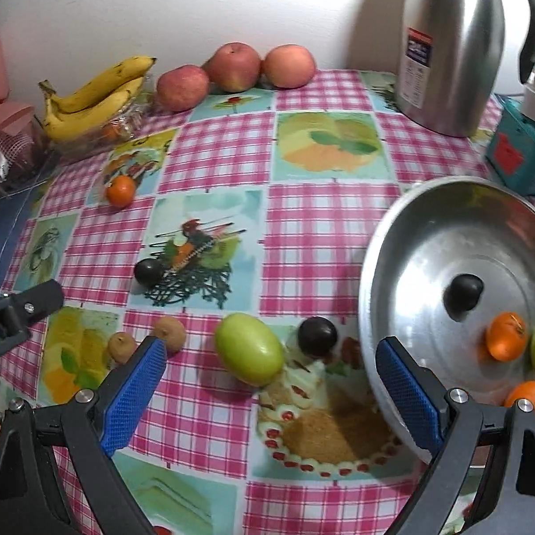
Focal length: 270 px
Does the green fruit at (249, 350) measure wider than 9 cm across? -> no
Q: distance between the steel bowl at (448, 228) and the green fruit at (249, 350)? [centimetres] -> 19.1 cm
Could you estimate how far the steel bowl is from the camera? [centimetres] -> 19.7 cm
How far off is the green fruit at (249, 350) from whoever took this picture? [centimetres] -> 15.4 cm
